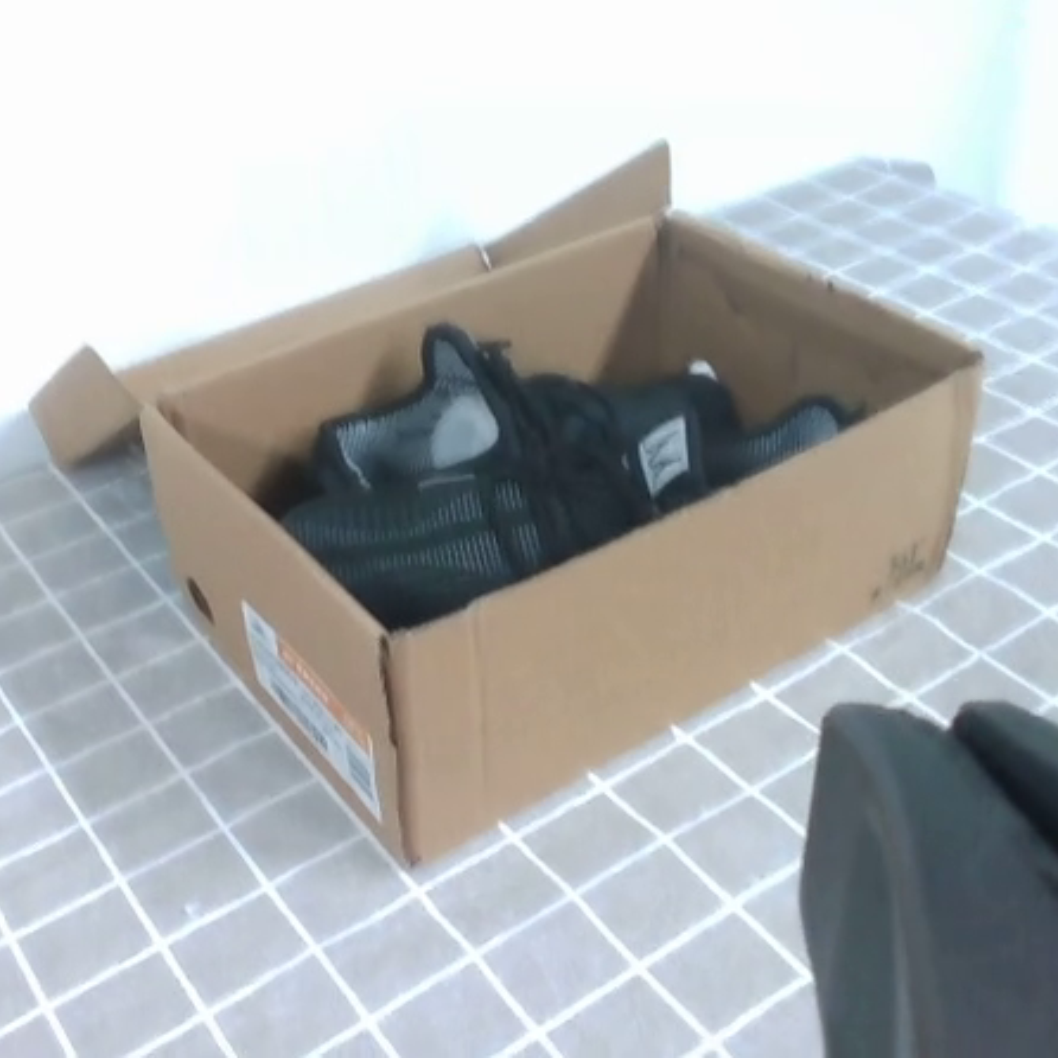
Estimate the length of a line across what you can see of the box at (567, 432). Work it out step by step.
True size ≈ 35.2 cm
Edge pixels: (209, 633), (834, 283)
Size in pixels = √((834 - 209)² + (633 - 283)²) = 716 px
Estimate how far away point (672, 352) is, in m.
0.817
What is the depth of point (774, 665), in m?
0.664
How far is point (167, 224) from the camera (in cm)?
83.8
